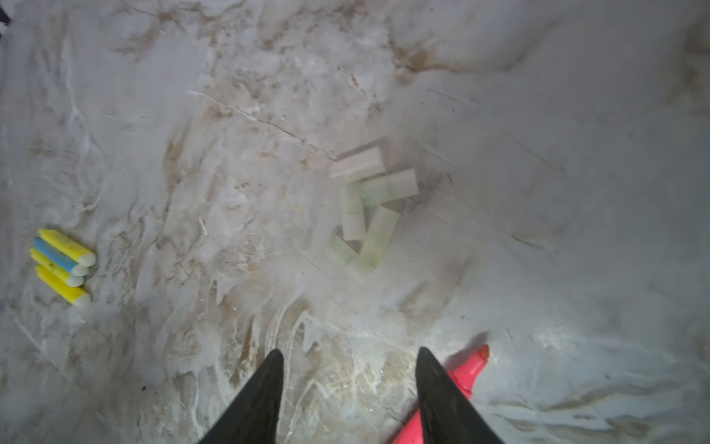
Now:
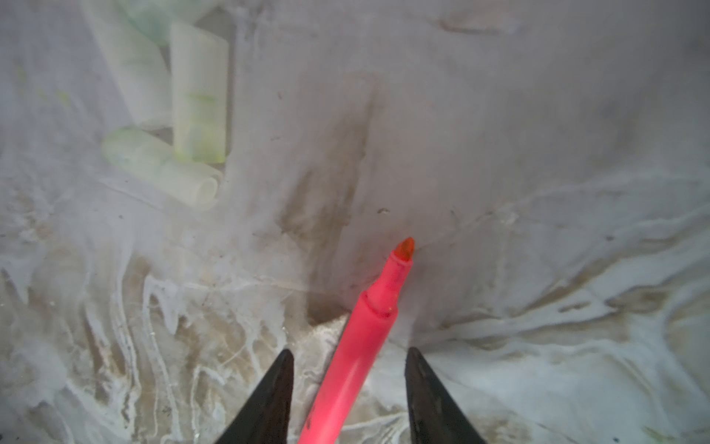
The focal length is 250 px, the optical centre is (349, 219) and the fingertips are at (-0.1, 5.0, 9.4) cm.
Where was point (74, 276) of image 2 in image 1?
[257, 297]
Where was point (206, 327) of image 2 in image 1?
[329, 354]
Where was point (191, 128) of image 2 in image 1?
[371, 249]
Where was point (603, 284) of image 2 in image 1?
[604, 407]
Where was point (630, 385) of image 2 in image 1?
out of view
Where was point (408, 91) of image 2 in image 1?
[490, 260]
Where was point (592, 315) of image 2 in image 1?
[597, 427]
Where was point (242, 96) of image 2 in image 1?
[398, 237]
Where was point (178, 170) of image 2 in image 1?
[356, 264]
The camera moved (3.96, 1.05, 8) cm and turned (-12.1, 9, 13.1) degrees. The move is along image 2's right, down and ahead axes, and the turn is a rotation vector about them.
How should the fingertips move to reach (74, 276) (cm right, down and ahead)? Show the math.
Same point in image 1: (257, 297)
Lens distortion: small
Corrected for the turn = (257, 297) rotated by (12.1, -9, -13.1) degrees = (231, 269)
Parallax in x = 231 - 74 = 157 px
Pixels from centre = 231 - 349 = -118 px
Depth = (focal length * move right - pixels from centre * move ahead) / parallax = (250 * 3.96 - (-118) * 8) / 157 = (990 - (-944)) / 157 = 1934 / 157 = 12.3 cm
Right of the camera: about -13.6 cm
Down from the camera: about 2.6 cm
Offset = (right, down, depth) - fingertips = (-13.6, 2.6, 12.3) - (-0.1, 5.0, 9.4) = (-13.5, -2.4, 2.9) cm
Would the fingertips close on that exact spot? no
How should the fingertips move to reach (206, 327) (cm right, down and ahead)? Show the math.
Same point in image 1: (329, 354)
Lens distortion: small
Corrected for the turn = (329, 354) rotated by (12.1, -9, -13.1) degrees = (316, 299)
Parallax in x = 316 - 206 = 110 px
Pixels from centre = 316 - 349 = -33 px
Depth = (focal length * move right - pixels from centre * move ahead) / parallax = (250 * 3.96 - (-33) * 8) / 110 = (990 - (-264)) / 110 = 1254 / 110 = 11.4 cm
Right of the camera: about -6.5 cm
Down from the camera: about 4.6 cm
Offset = (right, down, depth) - fingertips = (-6.5, 4.6, 11.4) - (-0.1, 5.0, 9.4) = (-6.4, -0.4, 2.0) cm
Would the fingertips close on that exact spot? no
